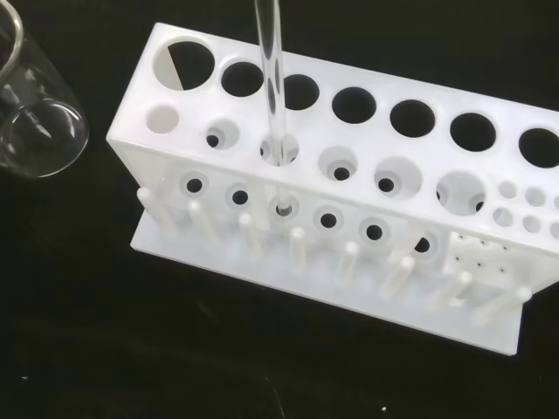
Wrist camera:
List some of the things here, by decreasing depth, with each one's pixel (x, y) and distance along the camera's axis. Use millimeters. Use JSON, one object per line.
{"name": "clear glass beaker", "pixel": [44, 127], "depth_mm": 313}
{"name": "white test tube rack", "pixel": [417, 205], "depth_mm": 238}
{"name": "glass stirring rod", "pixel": [264, 31], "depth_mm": 187}

